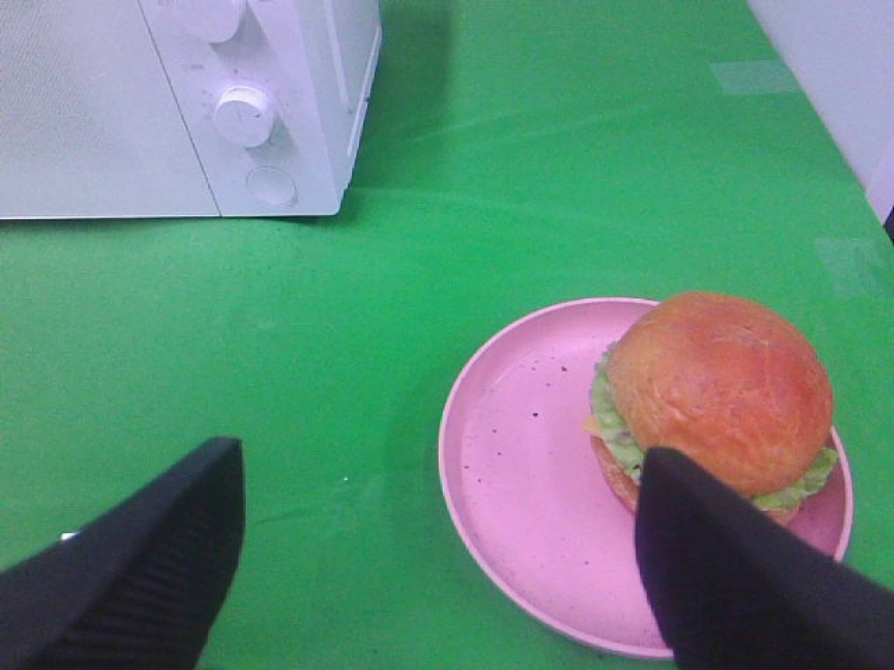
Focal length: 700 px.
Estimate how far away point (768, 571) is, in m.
0.09
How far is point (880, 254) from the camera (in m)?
0.49
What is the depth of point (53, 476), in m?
0.41
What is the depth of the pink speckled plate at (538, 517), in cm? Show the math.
Physical size ≈ 18.2 cm
Opposite edges: (543, 310), (558, 631)
Size in the image = √((558 - 543)² + (631 - 310)²) = 321 px
Distance from the camera = focal length · physical size / size in the image = 700 · 18.2 / 321 = 39.7 cm
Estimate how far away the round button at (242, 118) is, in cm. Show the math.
Physical size ≈ 3.8 cm
Opposite edges: (232, 141), (257, 90)
Size in the image = √((257 - 232)² + (141 - 90)²) = 57 px
Distance from the camera = focal length · physical size / size in the image = 700 · 3.8 / 57 = 46.7 cm
